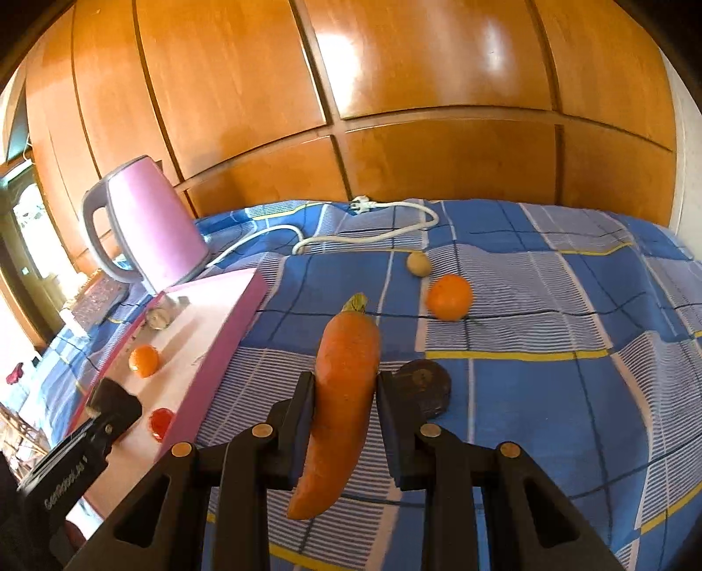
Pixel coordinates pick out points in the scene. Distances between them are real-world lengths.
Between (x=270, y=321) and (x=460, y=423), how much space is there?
0.20m

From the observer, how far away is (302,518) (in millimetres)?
84

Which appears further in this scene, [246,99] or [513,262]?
[246,99]

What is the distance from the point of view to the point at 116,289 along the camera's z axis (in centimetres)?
47.0

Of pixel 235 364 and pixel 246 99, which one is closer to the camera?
pixel 235 364

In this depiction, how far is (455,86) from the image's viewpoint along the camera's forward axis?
11.25 inches

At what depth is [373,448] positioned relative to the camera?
14.8 centimetres

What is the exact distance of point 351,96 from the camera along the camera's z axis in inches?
13.31

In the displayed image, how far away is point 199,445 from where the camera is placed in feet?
0.55

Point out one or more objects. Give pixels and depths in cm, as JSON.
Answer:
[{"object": "blue checked cloth", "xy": [548, 395], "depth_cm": 13.8}, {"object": "small pale ball", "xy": [417, 263], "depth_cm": 27.0}, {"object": "orange fruit", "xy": [449, 296], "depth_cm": 20.7}, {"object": "carrot", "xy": [342, 395], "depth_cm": 10.2}, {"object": "dark round fruit", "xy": [428, 386], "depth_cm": 15.4}]

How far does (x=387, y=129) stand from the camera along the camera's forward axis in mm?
367

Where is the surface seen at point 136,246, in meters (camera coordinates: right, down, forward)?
(-0.340, -0.097, 0.333)

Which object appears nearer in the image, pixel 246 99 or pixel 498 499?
pixel 498 499

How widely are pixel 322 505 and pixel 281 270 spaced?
0.28 m

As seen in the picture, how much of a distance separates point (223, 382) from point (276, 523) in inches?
5.28

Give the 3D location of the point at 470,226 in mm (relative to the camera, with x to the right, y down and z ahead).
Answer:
(169, -107, 327)

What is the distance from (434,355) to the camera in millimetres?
194

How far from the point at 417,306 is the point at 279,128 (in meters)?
0.40
